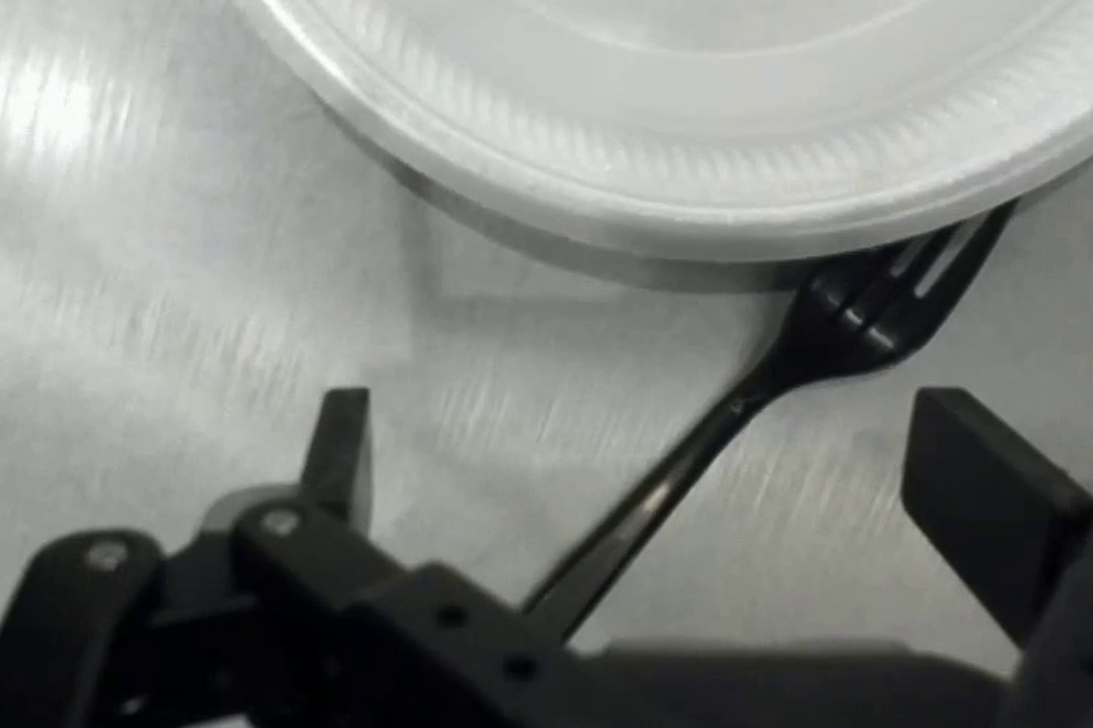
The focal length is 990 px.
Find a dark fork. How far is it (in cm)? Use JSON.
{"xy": [868, 309], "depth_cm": 20.9}
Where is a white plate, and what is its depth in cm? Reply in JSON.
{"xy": [730, 29], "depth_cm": 19.7}
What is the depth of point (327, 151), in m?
0.204
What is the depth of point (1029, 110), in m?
0.186
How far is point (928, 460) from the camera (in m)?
0.152
